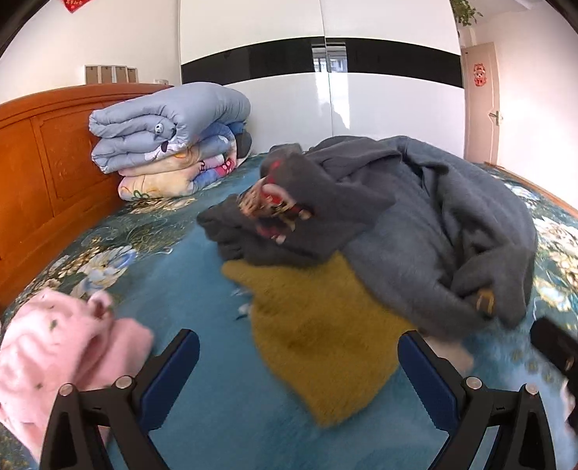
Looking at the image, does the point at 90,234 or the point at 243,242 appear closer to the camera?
the point at 243,242

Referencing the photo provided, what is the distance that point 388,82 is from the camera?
1206 millimetres

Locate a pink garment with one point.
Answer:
(58, 356)

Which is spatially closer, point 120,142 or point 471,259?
point 471,259

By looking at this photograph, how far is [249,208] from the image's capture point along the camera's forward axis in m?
0.258

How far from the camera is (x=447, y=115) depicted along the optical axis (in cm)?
122.4

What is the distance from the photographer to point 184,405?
0.178 metres

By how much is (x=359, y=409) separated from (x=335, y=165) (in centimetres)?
21.8

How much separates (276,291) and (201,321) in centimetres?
11.8

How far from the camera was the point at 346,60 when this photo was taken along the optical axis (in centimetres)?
121.8

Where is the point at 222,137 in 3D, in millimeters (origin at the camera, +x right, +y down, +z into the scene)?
(-270, -400, 895)

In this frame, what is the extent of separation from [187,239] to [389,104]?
144.6cm

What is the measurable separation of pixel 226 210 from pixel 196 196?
0.521m

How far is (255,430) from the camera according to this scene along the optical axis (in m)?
0.151

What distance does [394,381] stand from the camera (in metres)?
0.163

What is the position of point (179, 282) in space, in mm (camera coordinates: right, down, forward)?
(-183, 75, 366)

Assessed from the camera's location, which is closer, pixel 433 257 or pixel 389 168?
pixel 433 257

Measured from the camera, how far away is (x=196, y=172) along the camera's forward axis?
0.793m
